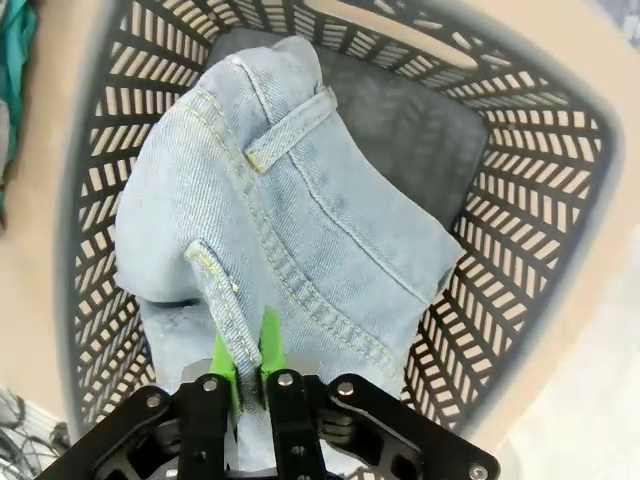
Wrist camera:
Check if the bottoms near (299,229) is closer to camera than pixel (217,429).
A: Yes
B: No
B
What's the distance from my viewpoint to pixel (258,223)?
A: 13.5 cm
B: 8.8 cm
A
What depth does the camera see pixel (179,338) at?
A: 15.2 cm
B: 22.3 cm
C: 32.9 cm
D: 10.3 cm
A
